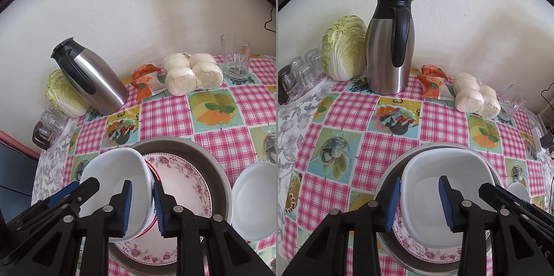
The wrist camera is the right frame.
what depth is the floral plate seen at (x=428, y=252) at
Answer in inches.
5.6 inches
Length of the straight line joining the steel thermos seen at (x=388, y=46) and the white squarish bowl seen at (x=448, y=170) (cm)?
27.3 centimeters
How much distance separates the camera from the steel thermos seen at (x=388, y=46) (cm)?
23.0 centimeters
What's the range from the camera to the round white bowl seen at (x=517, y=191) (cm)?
22.0 centimeters
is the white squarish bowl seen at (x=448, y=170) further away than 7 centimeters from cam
yes
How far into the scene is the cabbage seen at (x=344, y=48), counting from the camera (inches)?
9.3 inches
